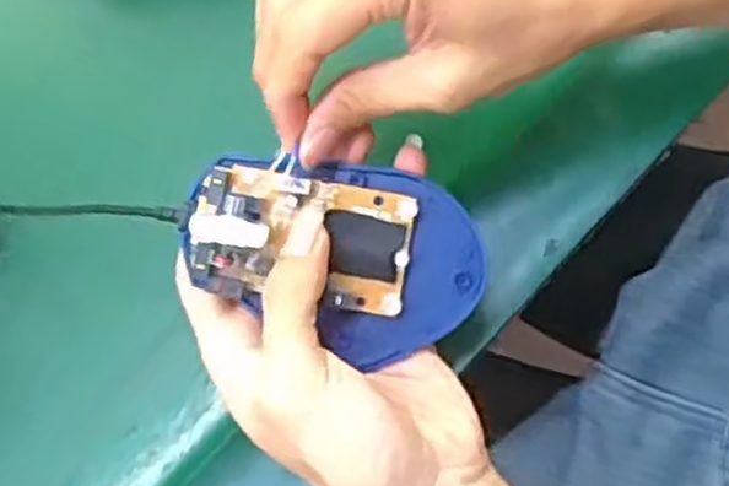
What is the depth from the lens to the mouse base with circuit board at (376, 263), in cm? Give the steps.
Edges: (202, 175), (470, 316)
Real span parallel to the image plane ≈ 11.3 cm
Span in pixels = √((470 - 202)² + (316 - 175)²) = 303 px
Focal length ≈ 910 px
Depth = focal length × real span / span in pixels = 910 × 11.3 / 303 = 33.9 cm
